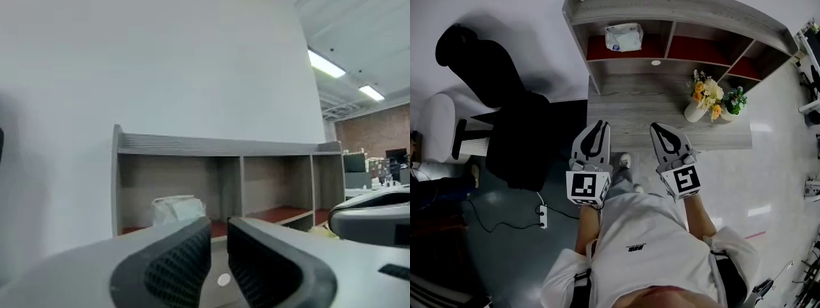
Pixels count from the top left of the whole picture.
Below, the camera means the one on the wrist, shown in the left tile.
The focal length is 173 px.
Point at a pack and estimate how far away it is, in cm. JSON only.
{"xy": [177, 209], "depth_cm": 38.3}
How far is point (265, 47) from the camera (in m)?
0.780
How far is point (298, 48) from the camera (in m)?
0.917
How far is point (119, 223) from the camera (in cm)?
33.1
